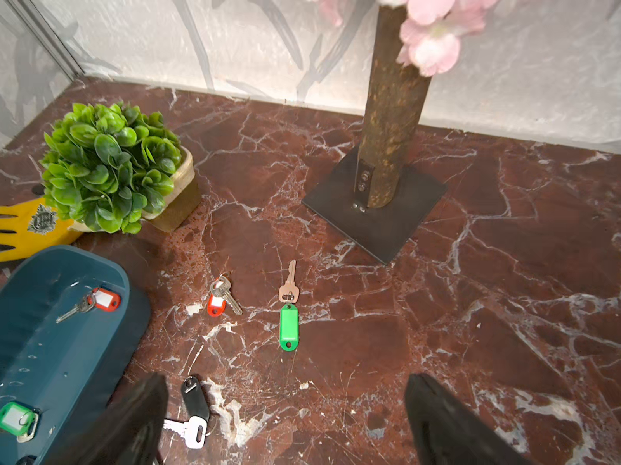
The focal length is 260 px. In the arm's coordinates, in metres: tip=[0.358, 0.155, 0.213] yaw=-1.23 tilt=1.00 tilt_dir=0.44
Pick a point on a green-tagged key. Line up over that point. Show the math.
Green-tagged key: pixel (290, 314)
Spot straight below the gripper: (314, 393)
Offset right in the image ≈ -0.025 m
Offset up in the image ≈ 0.076 m
Image right, in the arm's axes = (cos(yaw), sin(yaw)) = (cos(-1.23), sin(-1.23)) = (0.334, -0.942)
Image up, in the arm's axes = (-sin(yaw), cos(yaw)) = (0.942, 0.334)
Move = offset right * image right + offset up * image up = -0.025 * (0.334, -0.942) + 0.076 * (0.942, 0.334) = (0.063, 0.049) m
Target = tip + move = (0.358, 0.155) + (0.063, 0.049) = (0.421, 0.204) m
Length of the move = sqrt(0.063^2 + 0.049^2) = 0.080 m
Lined up before moving (within 0.02 m)? 0.080 >= 0.02, so no
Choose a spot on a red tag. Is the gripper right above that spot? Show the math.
Red tag: pixel (106, 299)
Spot straight below the gripper: (314, 393)
Offset right in the image ≈ -0.266 m
Offset up in the image ≈ 0.096 m
Image right, in the arm's axes = (cos(yaw), sin(yaw)) = (cos(-1.23), sin(-1.23)) = (0.334, -0.942)
Image up, in the arm's axes = (-sin(yaw), cos(yaw)) = (0.942, 0.334)
Move = offset right * image right + offset up * image up = -0.266 * (0.334, -0.942) + 0.096 * (0.942, 0.334) = (0.002, 0.283) m
Target = tip + move = (0.358, 0.155) + (0.002, 0.283) = (0.360, 0.438) m
Length of the move = sqrt(0.002^2 + 0.283^2) = 0.283 m
Lined up (within 0.02 m)? 0.283 >= 0.02, so no
